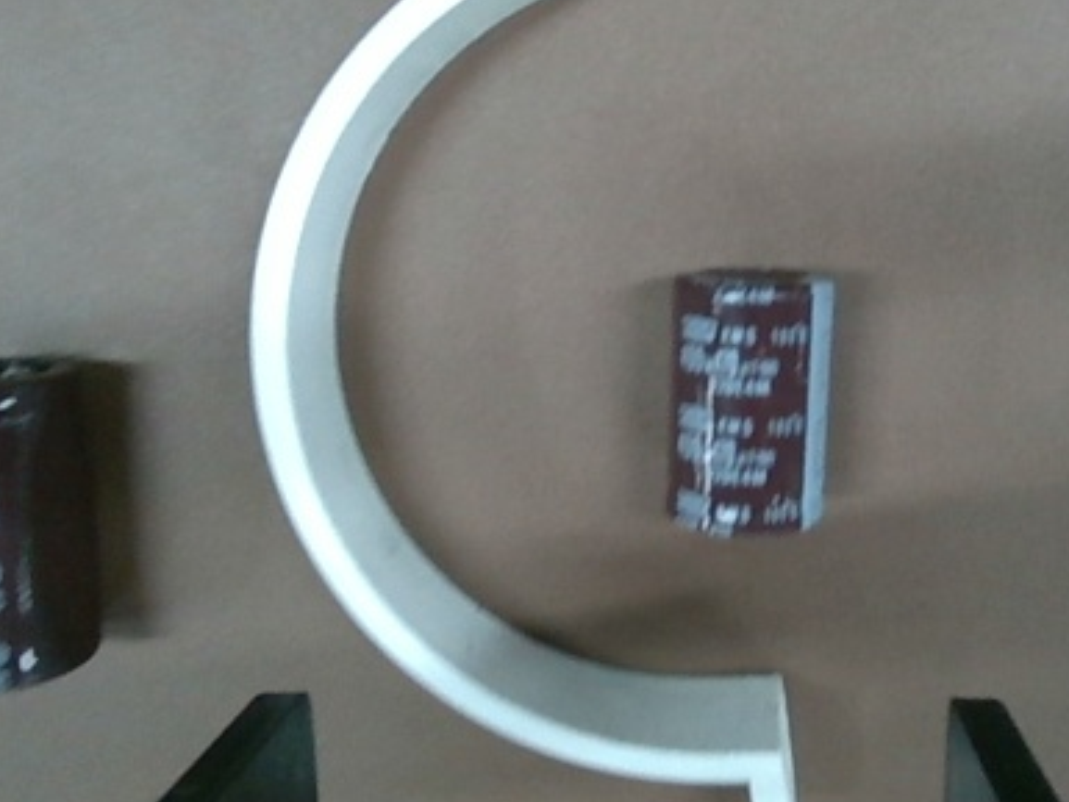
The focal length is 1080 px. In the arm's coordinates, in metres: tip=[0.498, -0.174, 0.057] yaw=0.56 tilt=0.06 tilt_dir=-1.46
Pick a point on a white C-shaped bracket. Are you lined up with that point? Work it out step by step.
White C-shaped bracket: at (667, 728)
Where the gripper would land: (657, 599)
Error right in the picture ~ 0.003 m
Error up in the picture ~ -0.020 m
Picture right, in the arm's axes = (cos(yaw), sin(yaw)) = (cos(0.56), sin(0.56)) = (0.847, 0.531)
Picture up, in the arm's axes = (-sin(yaw), cos(yaw)) = (-0.531, 0.847)
Move = error right * picture right + error up * picture up = 0.003 * (0.847, 0.531) + (-0.020) * (-0.531, 0.847) = (0.013, -0.015) m
New position = tip + move = (0.498, -0.174) + (0.013, -0.015) = (0.511, -0.189) m
Distance to move = sqrt(0.013**2 + (-0.015)**2) = 0.01985 m
Lined up (within 0.02 m)? 0.01985 < 0.02, so yes
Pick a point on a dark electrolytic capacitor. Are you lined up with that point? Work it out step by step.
Dark electrolytic capacitor: at (753, 326)
Where the gripper would land: (657, 599)
Error right in the picture ~ 0.020 m
Error up in the picture ~ 0.062 m
Picture right, in the arm's axes = (cos(yaw), sin(yaw)) = (cos(0.56), sin(0.56)) = (0.847, 0.531)
Picture up, in the arm's axes = (-sin(yaw), cos(yaw)) = (-0.531, 0.847)
Move = error right * picture right + error up * picture up = 0.020 * (0.847, 0.531) + 0.062 * (-0.531, 0.847) = (-0.016, 0.063) m
New position = tip + move = (0.498, -0.174) + (-0.016, 0.063) = (0.482, -0.111) m
Distance to move = sqrt((-0.016)**2 + 0.063**2) = 0.065 m
Lined up (within 0.02 m)? 0.065 >= 0.02, so no
